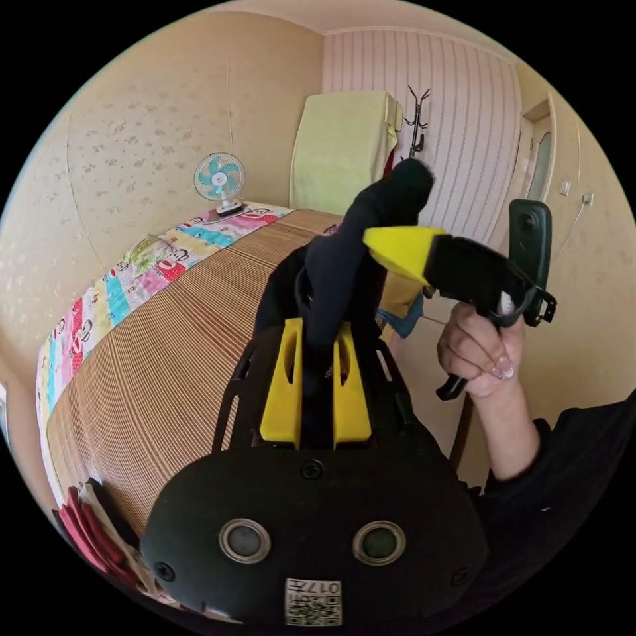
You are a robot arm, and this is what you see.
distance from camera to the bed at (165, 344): 16.7 in.
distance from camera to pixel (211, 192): 38.5 in.
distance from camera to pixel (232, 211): 44.1 in.
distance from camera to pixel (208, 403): 13.4 in.
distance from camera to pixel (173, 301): 21.2 in.
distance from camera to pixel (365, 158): 49.9 in.
